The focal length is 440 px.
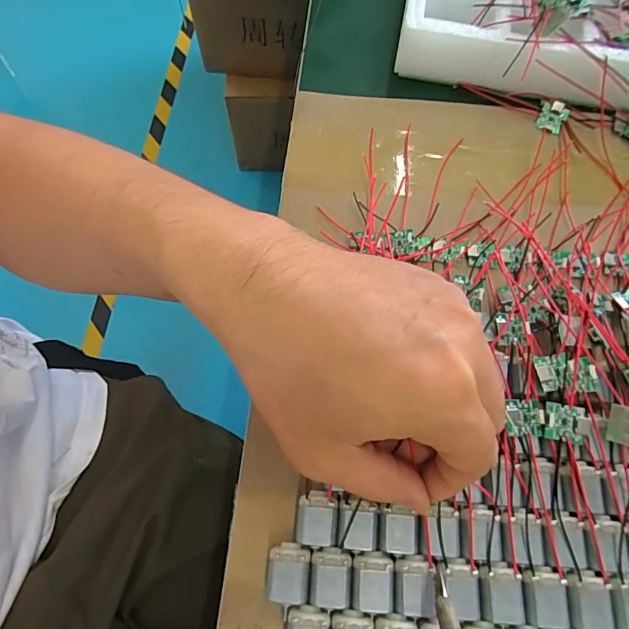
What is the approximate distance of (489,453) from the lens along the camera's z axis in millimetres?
156

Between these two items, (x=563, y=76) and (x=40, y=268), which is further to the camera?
(x=563, y=76)

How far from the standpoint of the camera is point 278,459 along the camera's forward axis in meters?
0.23

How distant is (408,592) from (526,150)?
280 millimetres

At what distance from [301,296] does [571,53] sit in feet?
0.90

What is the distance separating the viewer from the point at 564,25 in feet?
0.96

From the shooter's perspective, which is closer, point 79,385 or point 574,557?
point 574,557

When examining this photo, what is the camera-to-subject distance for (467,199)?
0.953 feet

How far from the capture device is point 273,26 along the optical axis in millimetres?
893

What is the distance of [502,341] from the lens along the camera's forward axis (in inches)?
9.32

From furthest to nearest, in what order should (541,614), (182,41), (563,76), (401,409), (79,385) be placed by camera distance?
(182,41) > (79,385) > (563,76) > (541,614) > (401,409)

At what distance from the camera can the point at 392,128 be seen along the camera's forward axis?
0.31 m

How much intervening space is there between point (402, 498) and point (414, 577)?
1.74 inches

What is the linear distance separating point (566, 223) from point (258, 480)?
24.7cm

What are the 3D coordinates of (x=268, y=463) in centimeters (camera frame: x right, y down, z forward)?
(-2.4, 7.9, 23.1)

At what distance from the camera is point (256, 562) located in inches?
8.49

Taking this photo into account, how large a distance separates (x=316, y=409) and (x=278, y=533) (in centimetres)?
10.7

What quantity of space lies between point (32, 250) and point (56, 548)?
0.651 feet

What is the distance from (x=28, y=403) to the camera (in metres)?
0.31

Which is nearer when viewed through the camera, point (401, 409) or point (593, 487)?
point (401, 409)

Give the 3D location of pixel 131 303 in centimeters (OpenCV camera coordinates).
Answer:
(-45.4, -2.8, 108.7)

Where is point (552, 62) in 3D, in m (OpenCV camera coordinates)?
(0.156, -0.166, 0.288)

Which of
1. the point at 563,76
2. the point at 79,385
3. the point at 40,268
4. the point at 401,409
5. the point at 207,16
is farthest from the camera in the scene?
the point at 207,16
